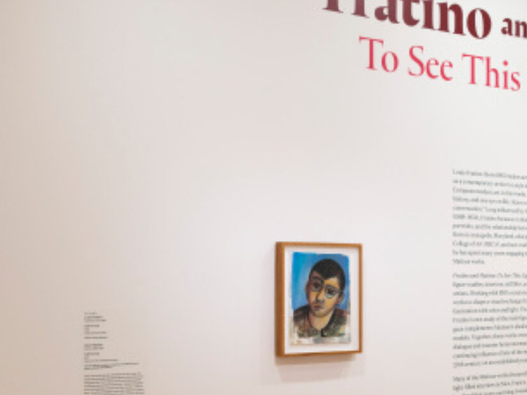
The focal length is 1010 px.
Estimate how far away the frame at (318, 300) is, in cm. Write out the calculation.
Edges: (318, 242), (318, 354)
Actual span ≈ 36.2 cm
Span in pixels = 354 − 242 = 112 px
Distance = focal length × actual span ÷ span in pixels = 1010 × 36.2 ÷ 112 = 326.4 cm
